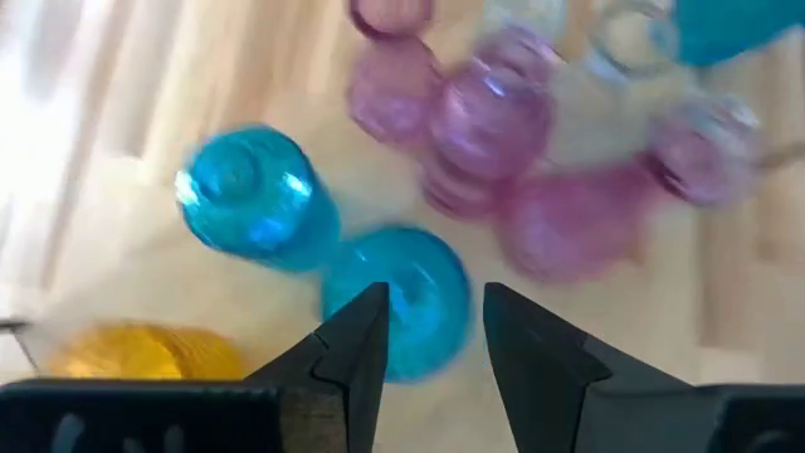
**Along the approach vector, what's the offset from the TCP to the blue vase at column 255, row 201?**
0.072 meters.

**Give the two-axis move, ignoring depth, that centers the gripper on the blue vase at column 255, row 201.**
0.075 meters left / 0.007 meters up.

